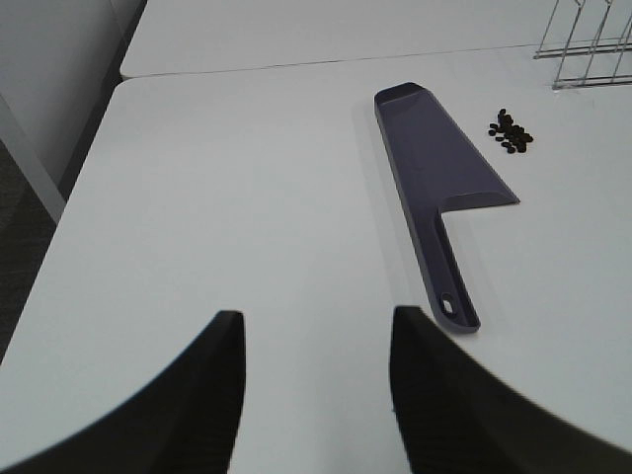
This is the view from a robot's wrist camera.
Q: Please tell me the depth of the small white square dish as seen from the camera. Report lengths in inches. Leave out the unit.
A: Not in view.
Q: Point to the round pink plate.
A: No round pink plate in this image.
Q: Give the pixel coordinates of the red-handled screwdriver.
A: No red-handled screwdriver in view.
